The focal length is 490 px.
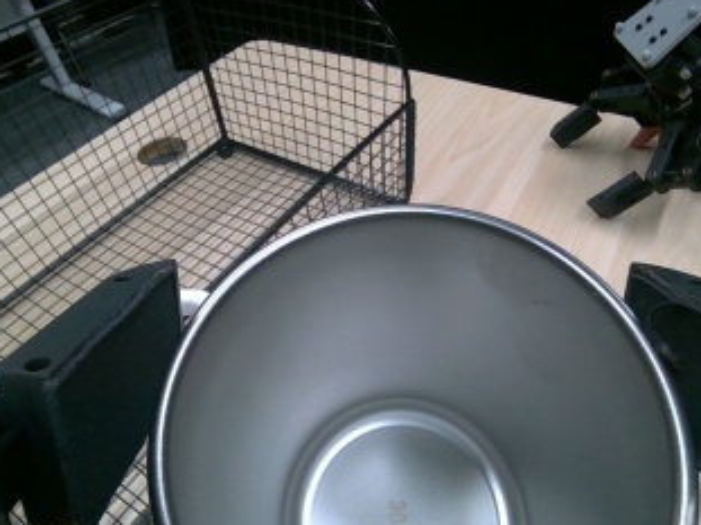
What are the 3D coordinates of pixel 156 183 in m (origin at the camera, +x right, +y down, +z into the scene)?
(-0.177, -0.072, 0.449)

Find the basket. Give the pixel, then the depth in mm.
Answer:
[219, 158], 469 mm

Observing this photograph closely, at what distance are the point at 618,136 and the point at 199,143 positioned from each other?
405 millimetres

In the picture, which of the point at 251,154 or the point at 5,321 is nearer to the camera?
the point at 5,321

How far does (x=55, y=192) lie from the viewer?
44.8 centimetres

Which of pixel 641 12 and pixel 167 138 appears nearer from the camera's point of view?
pixel 641 12

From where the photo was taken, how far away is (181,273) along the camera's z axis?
366 millimetres

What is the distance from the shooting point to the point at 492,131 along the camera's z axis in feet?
1.545

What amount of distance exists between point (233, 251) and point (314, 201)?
0.080 metres

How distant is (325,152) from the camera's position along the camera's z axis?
18.24 inches

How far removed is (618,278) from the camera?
0.339 m

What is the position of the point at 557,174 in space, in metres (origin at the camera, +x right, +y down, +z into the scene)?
(0.180, -0.076, 0.420)

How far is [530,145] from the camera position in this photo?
1.483ft

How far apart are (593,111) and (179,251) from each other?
36.7 cm

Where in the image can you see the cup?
[422, 370]

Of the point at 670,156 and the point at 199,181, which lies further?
the point at 199,181

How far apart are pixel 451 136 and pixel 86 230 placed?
1.106ft

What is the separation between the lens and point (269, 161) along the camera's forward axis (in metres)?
0.460

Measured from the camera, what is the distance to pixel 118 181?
0.456 m
